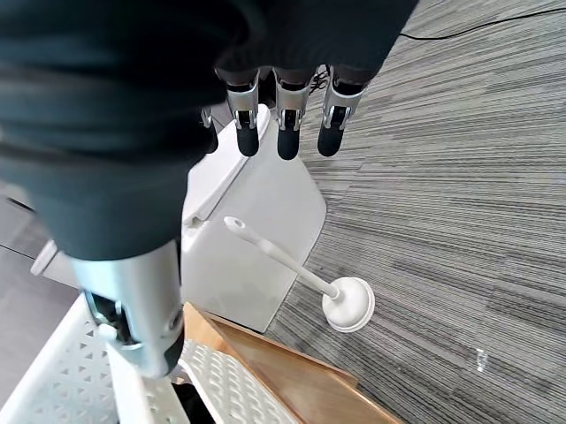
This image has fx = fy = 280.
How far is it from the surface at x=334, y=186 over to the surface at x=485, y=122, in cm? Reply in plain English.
48.4 centimeters or so.

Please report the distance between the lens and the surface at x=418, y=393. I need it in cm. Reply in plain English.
Estimated at 53.0 centimeters.

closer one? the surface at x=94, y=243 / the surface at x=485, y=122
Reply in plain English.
It's the surface at x=94, y=243.

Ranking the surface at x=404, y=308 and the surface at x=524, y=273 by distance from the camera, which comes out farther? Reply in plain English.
The farther one is the surface at x=404, y=308.

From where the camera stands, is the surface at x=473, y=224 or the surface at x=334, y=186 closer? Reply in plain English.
the surface at x=473, y=224

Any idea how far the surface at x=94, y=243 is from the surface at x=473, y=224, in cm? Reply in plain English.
That's roughly 76.1 centimeters.

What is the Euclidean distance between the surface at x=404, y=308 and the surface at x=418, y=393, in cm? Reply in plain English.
About 17.0 centimeters, straight-line.

